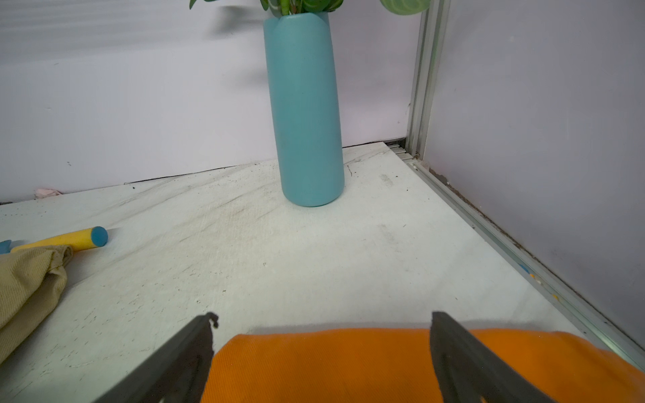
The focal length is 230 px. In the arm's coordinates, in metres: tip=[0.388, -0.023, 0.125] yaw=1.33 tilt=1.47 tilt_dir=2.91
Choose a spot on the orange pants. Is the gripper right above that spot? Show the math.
Orange pants: at (331, 362)
Going straight down, the gripper lands: below the image
Gap right in the image ≈ 0.002 m
Gap up in the image ≈ 0.022 m
Image right, in the arm's axes = (cos(yaw), sin(yaw)) = (cos(1.33), sin(1.33)) = (0.238, 0.971)
Image up, in the arm's axes = (-sin(yaw), cos(yaw)) = (-0.971, 0.238)
Move = gap right × image right + gap up × image up = 0.002 × (0.238, 0.971) + 0.022 × (-0.971, 0.238) = (-0.021, 0.007) m
New position = tip + move = (0.388, -0.023) + (-0.021, 0.007) = (0.367, -0.016) m
Length of the move = √((-0.021)² + 0.007²) = 0.022 m
Lined up (within 0.02 m)? 0.022 ≥ 0.02, so no
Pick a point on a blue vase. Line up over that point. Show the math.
Blue vase: at (303, 111)
Going straight down, the gripper lands: below the image
Gap right in the image ≈ -0.021 m
Gap up in the image ≈ 0.239 m
Image right, in the arm's axes = (cos(yaw), sin(yaw)) = (cos(1.33), sin(1.33)) = (0.238, 0.971)
Image up, in the arm's axes = (-sin(yaw), cos(yaw)) = (-0.971, 0.238)
Move = gap right × image right + gap up × image up = -0.021 × (0.238, 0.971) + 0.239 × (-0.971, 0.238) = (-0.237, 0.036) m
New position = tip + move = (0.388, -0.023) + (-0.237, 0.036) = (0.151, 0.013) m
Length of the move = √((-0.237)² + 0.036²) = 0.240 m
Already lined up (within 0.02 m)? 0.240 ≥ 0.02, so no
